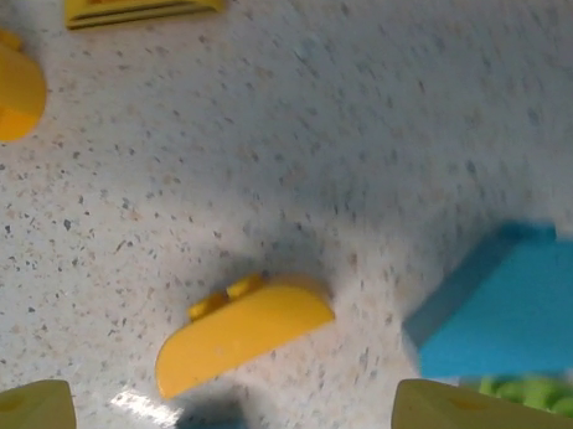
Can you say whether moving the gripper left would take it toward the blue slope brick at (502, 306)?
No.
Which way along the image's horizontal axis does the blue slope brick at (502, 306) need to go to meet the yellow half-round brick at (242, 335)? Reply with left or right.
Left.
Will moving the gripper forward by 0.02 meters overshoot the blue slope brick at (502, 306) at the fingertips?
No.
